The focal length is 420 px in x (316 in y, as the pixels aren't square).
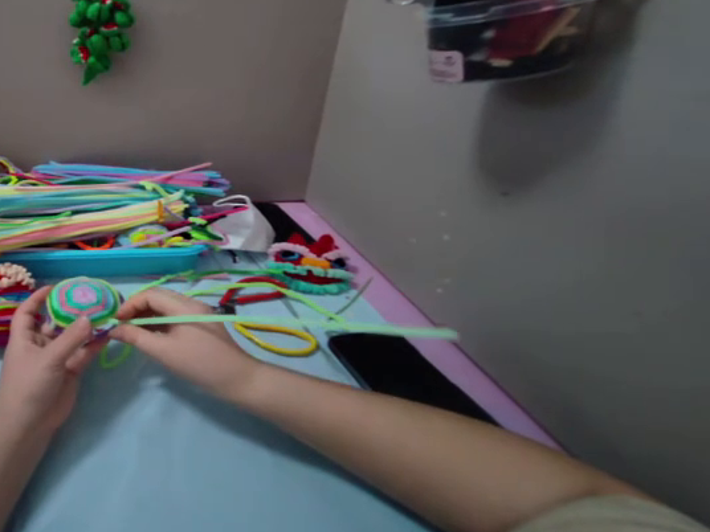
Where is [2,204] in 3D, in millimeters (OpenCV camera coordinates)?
(-402, -79, 410)

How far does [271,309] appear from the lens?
56.1 cm

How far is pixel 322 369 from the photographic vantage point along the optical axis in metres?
0.505

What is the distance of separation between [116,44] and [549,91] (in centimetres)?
40.9

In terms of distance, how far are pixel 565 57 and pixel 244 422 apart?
430mm

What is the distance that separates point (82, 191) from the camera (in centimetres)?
49.3

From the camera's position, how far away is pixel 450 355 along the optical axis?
56.7cm

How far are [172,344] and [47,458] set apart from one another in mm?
162

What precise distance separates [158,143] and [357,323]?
0.511 meters

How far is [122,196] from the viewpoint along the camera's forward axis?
1.753 ft

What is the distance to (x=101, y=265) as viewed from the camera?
19.12 inches

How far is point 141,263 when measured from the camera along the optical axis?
1.706 ft

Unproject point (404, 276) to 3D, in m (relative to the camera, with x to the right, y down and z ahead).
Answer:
(0.052, 0.013, 0.628)

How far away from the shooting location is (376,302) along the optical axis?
0.626 m

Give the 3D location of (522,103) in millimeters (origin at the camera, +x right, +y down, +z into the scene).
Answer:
(124, -172, 417)

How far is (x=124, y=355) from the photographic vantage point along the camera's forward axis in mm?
428
